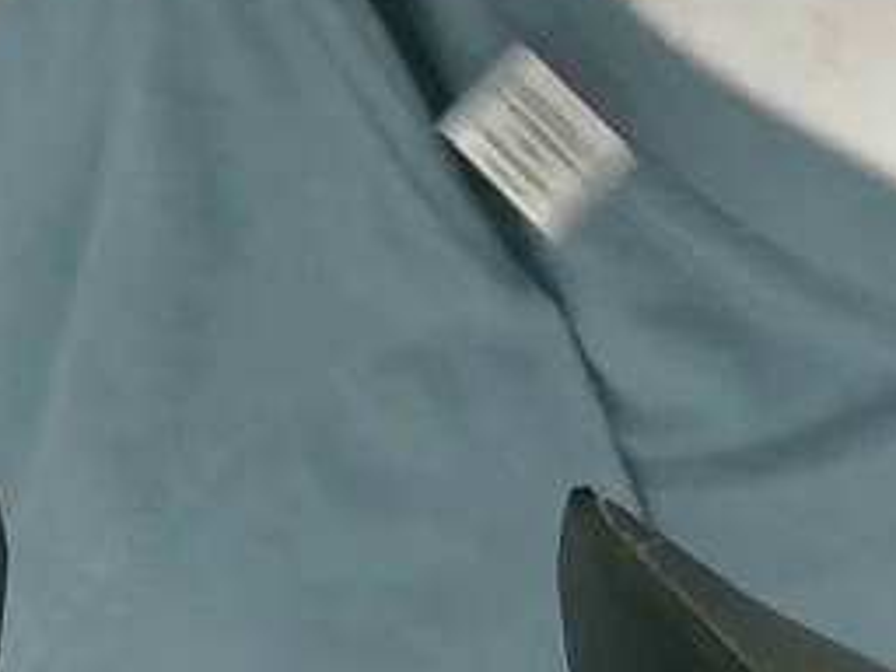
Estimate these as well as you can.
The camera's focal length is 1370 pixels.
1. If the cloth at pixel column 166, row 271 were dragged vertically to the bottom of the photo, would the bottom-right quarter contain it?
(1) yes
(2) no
2
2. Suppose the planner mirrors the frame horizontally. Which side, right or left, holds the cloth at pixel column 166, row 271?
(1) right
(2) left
1
